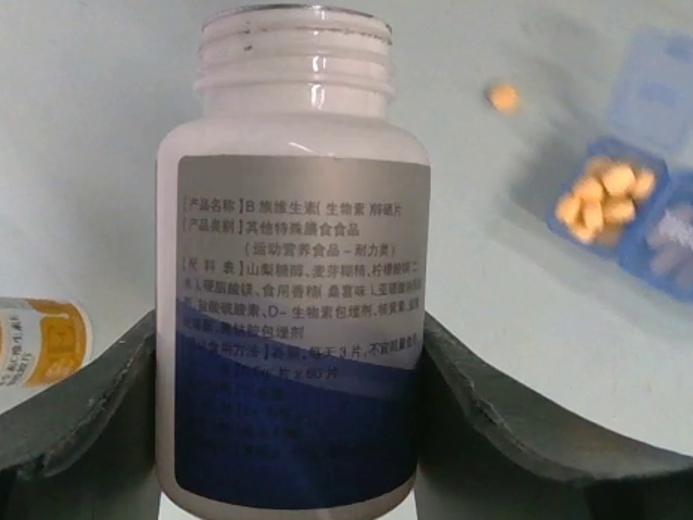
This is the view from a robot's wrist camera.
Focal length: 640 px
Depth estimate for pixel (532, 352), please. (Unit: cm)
26.0 centimetres

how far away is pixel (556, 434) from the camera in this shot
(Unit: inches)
3.2 inches

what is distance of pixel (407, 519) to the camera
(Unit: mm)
276 millimetres

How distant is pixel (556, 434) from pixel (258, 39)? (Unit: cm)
7.3 centimetres

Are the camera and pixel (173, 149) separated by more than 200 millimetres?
no

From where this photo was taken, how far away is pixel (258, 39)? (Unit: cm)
10.2 centimetres

